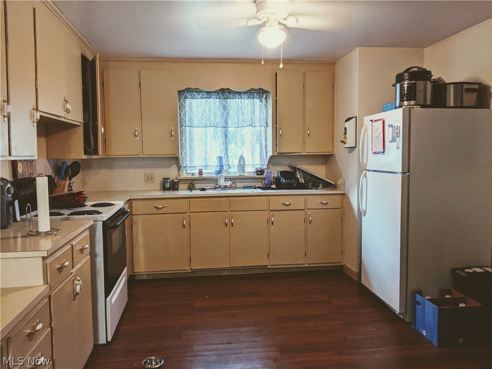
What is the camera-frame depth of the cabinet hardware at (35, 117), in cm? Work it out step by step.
Opposite edges: (35, 107), (34, 126)
Real size parallel to the image plane ≈ 11.9 cm
Size in the image = √((35 − 34)² + (126 − 107)²) = 19 px
Focal length ≈ 380 px
Depth = focal length × real size ÷ size in the image = 380 × 11.9 ÷ 19 = 238.0 cm
